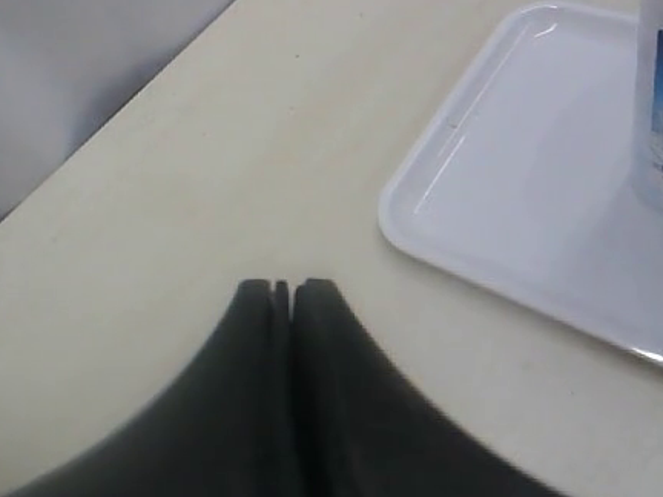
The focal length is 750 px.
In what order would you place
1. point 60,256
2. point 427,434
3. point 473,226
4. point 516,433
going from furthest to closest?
point 60,256, point 473,226, point 516,433, point 427,434

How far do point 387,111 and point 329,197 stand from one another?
6.8 centimetres

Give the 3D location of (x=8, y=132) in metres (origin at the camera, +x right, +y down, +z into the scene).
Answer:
(-0.201, -0.072, 0.459)

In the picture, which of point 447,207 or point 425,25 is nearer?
point 447,207

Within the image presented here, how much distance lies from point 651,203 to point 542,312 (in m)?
0.078

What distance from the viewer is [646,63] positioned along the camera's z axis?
1.002ft

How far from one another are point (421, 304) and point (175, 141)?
20.1 cm

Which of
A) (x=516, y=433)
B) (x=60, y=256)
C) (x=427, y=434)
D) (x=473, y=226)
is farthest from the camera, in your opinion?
(x=60, y=256)

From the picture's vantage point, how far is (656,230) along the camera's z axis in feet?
1.195

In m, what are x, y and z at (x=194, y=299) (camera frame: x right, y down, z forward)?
(-0.074, 0.028, 0.411)

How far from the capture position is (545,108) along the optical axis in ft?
1.368

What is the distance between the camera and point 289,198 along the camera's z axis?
0.431m

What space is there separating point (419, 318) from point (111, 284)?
17.9 centimetres

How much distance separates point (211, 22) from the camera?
0.544 metres

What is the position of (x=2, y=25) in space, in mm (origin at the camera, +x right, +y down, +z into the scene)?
(-191, -129, 423)

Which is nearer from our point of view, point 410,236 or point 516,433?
point 516,433

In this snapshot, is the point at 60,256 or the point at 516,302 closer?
the point at 516,302

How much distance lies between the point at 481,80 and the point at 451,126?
0.037 m

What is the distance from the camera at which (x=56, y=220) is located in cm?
47.0

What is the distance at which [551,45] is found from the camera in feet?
1.443

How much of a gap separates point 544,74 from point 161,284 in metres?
0.247

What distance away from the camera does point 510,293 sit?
36.3 centimetres

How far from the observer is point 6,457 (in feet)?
1.277
